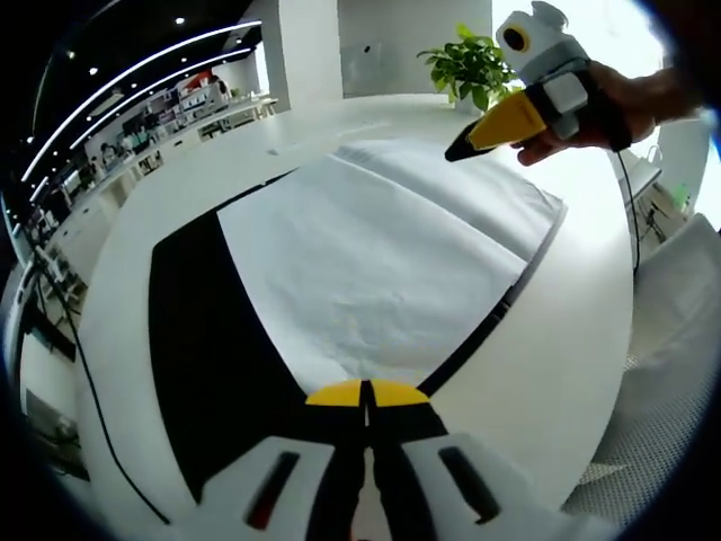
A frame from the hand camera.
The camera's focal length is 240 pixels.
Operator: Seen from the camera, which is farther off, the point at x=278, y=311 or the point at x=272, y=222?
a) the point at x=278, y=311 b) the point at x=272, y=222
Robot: b) the point at x=272, y=222
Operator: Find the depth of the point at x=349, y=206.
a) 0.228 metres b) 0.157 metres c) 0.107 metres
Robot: a) 0.228 metres
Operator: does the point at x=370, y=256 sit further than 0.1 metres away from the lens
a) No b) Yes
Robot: b) Yes
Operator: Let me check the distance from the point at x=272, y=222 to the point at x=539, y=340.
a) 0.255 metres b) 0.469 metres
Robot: a) 0.255 metres
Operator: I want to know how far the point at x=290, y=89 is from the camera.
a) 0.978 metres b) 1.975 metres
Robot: b) 1.975 metres
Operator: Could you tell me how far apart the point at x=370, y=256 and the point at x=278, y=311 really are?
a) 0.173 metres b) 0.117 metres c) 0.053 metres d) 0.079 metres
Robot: d) 0.079 metres
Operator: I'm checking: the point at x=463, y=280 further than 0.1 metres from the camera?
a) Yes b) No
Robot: a) Yes
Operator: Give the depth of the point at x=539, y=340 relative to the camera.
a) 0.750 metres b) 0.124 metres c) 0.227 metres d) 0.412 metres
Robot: b) 0.124 metres
